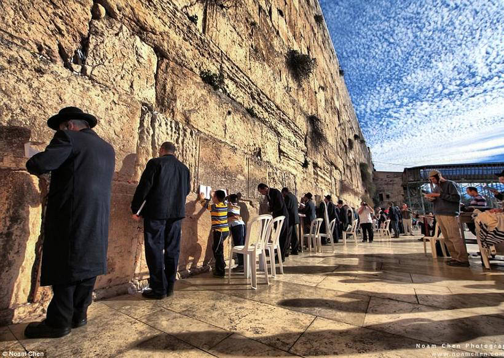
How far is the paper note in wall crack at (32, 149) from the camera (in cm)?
182.1
